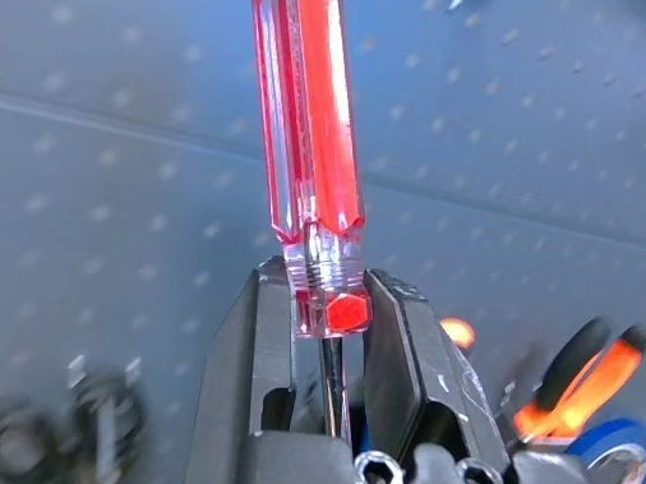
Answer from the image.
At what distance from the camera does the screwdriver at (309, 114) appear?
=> 4.4 inches.
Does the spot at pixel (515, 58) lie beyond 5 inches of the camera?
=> yep
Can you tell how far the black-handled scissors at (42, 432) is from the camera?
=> The depth is 7.9 inches.
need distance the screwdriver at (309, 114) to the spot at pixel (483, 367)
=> Straight line: 10.1 inches.
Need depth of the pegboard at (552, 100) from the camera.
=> It's 10.8 inches away.
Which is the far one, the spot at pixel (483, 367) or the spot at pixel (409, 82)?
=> Farther: the spot at pixel (483, 367)
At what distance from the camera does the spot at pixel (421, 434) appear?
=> I'd say 3.3 inches.
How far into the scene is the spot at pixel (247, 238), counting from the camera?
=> The depth is 9.4 inches.
